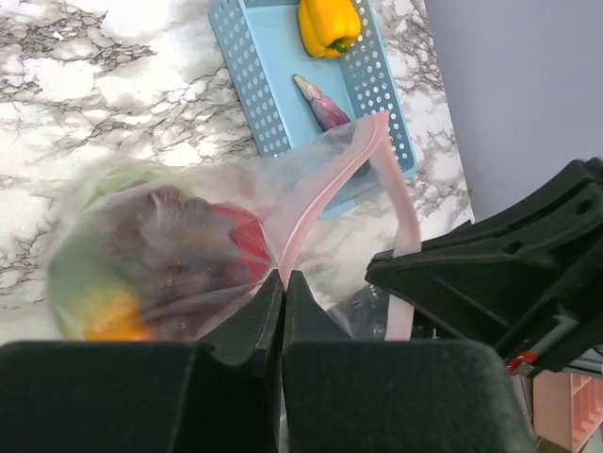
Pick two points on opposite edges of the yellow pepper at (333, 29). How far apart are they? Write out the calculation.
Physical size ≈ 8.5 cm
Edges: (299, 29), (361, 29)
Size in the image = 361 - 299 = 62 px
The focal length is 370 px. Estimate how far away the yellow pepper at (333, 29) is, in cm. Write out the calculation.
Depth = focal length × physical size / size in the image = 370 × 8.5 / 62 = 50.7 cm
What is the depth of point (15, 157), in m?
0.33
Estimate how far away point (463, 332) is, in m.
0.21
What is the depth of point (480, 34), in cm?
68.6
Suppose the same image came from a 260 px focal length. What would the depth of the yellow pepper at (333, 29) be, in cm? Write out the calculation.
Depth = focal length × physical size / size in the image = 260 × 8.5 / 62 = 35.6 cm
